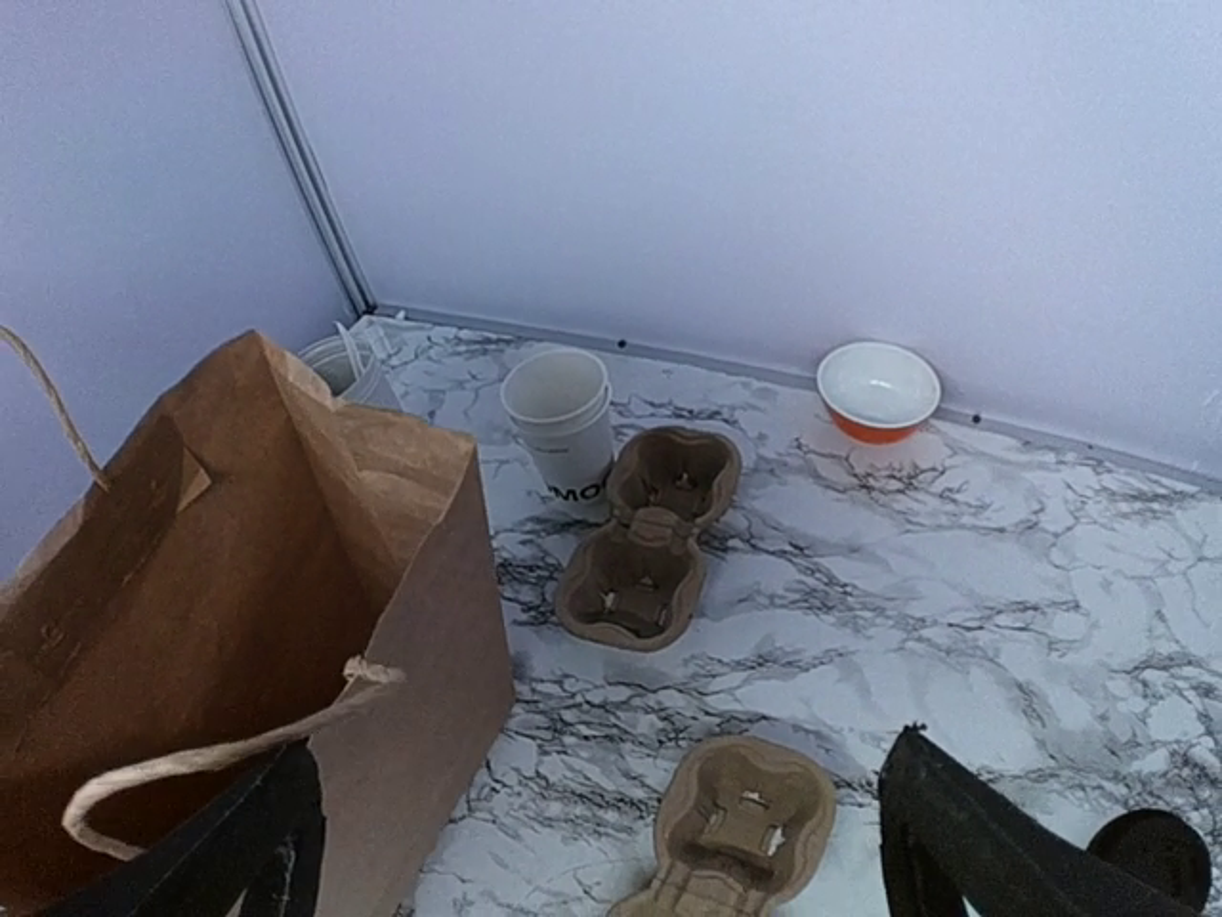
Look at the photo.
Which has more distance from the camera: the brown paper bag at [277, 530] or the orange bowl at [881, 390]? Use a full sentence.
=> Measured from the camera, the farther of the orange bowl at [881, 390] and the brown paper bag at [277, 530] is the orange bowl.
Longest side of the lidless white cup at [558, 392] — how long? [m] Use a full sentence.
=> End to end, the lidless white cup at [558, 392] spans about 0.134 m.
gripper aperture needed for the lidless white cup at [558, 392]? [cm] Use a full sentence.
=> The true width of the lidless white cup at [558, 392] is 7.5 cm.
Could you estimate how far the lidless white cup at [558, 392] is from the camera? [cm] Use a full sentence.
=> Seen from the camera, the lidless white cup at [558, 392] lies at a depth of 55.0 cm.
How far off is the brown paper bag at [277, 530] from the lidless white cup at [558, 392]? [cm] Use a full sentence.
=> The 3D distance between the lidless white cup at [558, 392] and the brown paper bag at [277, 530] comes to 30.6 cm.
